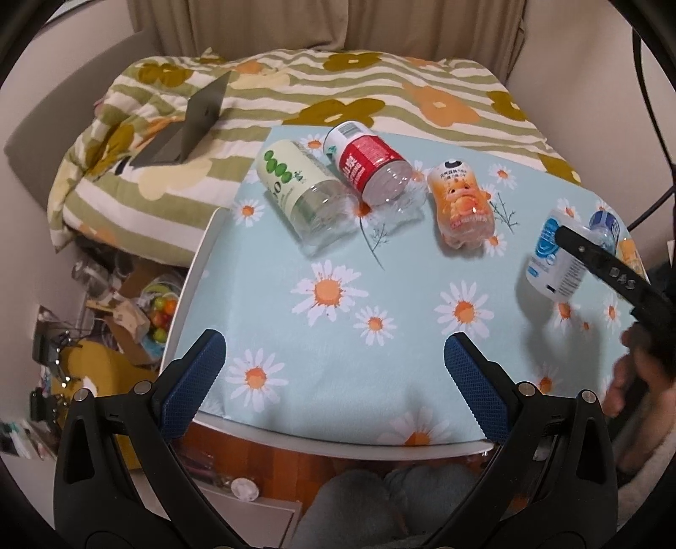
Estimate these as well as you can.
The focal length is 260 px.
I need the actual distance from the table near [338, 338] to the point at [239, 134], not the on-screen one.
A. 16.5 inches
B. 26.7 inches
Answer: B.
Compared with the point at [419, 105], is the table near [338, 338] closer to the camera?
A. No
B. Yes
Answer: B.
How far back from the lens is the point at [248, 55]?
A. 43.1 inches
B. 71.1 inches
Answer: A.
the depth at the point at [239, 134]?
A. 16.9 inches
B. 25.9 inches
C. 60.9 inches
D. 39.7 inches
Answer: B.
